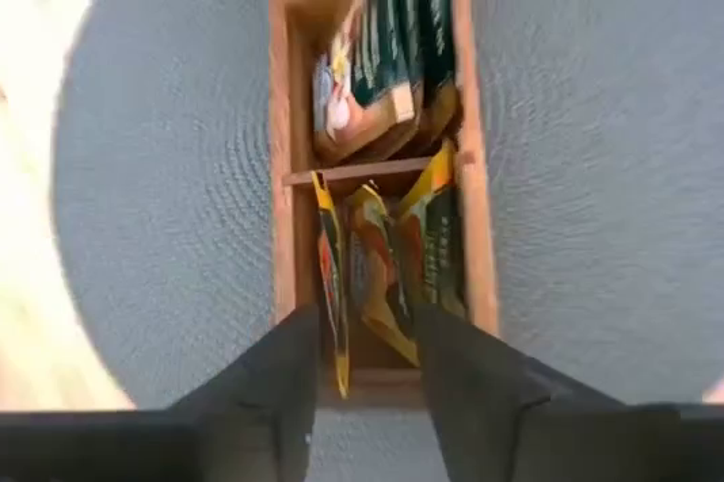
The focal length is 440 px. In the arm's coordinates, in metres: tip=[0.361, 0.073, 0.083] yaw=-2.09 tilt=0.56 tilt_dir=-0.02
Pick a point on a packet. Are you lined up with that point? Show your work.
Packet: at (385, 312)
Where the gripper would land: (397, 315)
Error right in the image ≈ -0.004 m
Error up in the image ≈ 0.001 m
Image right, in the arm's axes = (cos(yaw), sin(yaw)) = (cos(-2.09), sin(-2.09)) = (-0.496, -0.868)
Image up, in the arm's axes = (-sin(yaw), cos(yaw)) = (0.868, -0.496)
Move = error right · image right + error up · image up = -0.004 · (-0.496, -0.868) + 0.001 · (0.868, -0.496) = (0.003, 0.003) m
Goal = tip + move = (0.361, 0.073) + (0.003, 0.003) = (0.364, 0.076) m
Distance to move = √(0.003² + 0.003²) = 0.004 m
Lined up (within 0.02 m)? 0.004 < 0.02, so yes
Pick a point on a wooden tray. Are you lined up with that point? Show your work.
Wooden tray: at (385, 381)
Where the gripper would land: (397, 315)
Error right in the image ≈ -0.003 m
Error up in the image ≈ -0.021 m
Image right, in the arm's axes = (cos(yaw), sin(yaw)) = (cos(-2.09), sin(-2.09)) = (-0.496, -0.868)
Image up, in the arm's axes = (-sin(yaw), cos(yaw)) = (0.868, -0.496)
Move = error right · image right + error up · image up = -0.003 · (-0.496, -0.868) + (-0.021) · (0.868, -0.496) = (-0.017, 0.013) m
Goal = tip + move = (0.361, 0.073) + (-0.017, 0.013) = (0.344, 0.086) m
Distance to move = √((-0.017)² + 0.013²) = 0.021 m
Lined up (within 0.02 m)? 0.021 ≥ 0.02, so no
